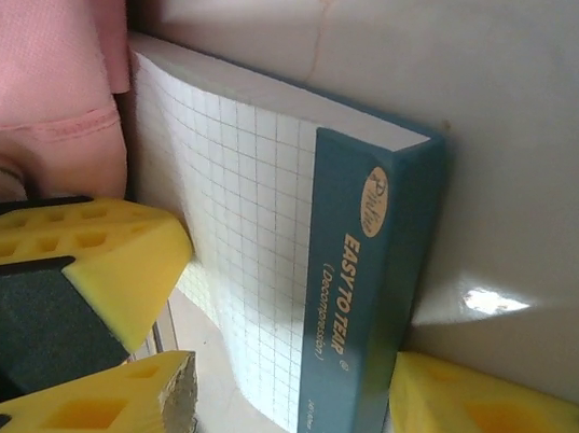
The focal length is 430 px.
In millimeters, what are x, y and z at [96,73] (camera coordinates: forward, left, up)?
(118, 54, 40)

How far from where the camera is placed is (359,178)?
0.067 m

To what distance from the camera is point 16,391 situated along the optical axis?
0.120 m

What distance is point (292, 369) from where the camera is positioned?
107 millimetres

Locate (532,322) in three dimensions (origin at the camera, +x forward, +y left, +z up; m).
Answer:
(0.067, -0.038, -0.017)

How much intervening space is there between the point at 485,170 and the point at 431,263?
2.2cm

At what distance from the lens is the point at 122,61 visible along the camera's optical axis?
12.8 centimetres

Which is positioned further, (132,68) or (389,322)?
(132,68)

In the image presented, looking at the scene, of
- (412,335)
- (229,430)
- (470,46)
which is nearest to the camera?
(470,46)

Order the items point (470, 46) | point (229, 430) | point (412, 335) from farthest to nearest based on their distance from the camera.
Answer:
point (229, 430) > point (412, 335) > point (470, 46)

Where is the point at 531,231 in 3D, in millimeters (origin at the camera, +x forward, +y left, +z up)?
(62, -36, -2)

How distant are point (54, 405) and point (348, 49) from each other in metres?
0.079

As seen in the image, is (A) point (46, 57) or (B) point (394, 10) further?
(A) point (46, 57)

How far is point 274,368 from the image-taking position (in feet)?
0.376

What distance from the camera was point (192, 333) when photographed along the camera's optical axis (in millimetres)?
220

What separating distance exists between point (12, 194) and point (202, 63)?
81 mm

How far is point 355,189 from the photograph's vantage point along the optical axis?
68mm

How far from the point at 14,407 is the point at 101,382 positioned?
13 millimetres

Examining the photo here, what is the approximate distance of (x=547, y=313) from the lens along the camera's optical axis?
6.4 centimetres

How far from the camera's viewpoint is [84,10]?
105 millimetres

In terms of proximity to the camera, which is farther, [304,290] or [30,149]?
[30,149]

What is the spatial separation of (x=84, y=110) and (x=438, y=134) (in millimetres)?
103

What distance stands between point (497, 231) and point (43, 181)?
0.448 ft
